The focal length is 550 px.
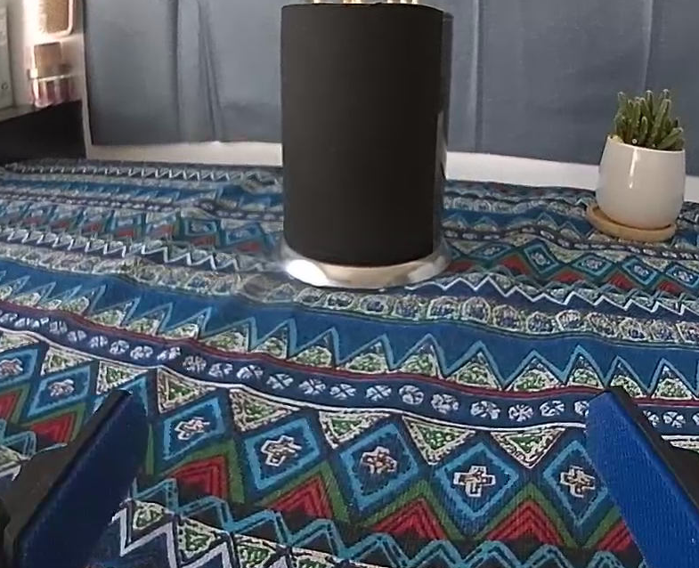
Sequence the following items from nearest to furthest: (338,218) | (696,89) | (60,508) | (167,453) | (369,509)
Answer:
1. (60,508)
2. (369,509)
3. (167,453)
4. (338,218)
5. (696,89)

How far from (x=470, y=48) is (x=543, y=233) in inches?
11.81

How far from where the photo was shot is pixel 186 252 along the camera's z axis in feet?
1.202

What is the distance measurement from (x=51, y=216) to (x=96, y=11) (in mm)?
434

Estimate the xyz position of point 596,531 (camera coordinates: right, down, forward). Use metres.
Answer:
(0.079, 0.082, 0.153)

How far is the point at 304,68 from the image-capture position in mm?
289

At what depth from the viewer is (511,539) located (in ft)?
0.504

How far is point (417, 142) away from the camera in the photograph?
11.90 inches

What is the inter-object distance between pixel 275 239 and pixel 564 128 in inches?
15.35

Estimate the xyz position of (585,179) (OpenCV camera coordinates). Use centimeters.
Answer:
(28.2, -12.2, 60.5)

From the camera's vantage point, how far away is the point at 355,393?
22.9cm

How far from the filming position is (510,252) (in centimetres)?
35.4

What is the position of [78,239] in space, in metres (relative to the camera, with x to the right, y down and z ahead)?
(-0.211, -0.032, 0.390)

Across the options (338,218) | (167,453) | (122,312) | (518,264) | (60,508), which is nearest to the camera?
(60,508)

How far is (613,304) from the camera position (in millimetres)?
299

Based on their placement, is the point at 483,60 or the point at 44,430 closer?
the point at 44,430

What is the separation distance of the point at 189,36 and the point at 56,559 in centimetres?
72.2

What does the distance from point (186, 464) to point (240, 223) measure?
270mm

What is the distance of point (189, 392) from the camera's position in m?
0.227

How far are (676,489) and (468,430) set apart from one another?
0.445 feet

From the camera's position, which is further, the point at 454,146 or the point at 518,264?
the point at 454,146

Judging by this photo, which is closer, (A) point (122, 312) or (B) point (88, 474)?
(B) point (88, 474)

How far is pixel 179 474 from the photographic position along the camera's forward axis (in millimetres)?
179
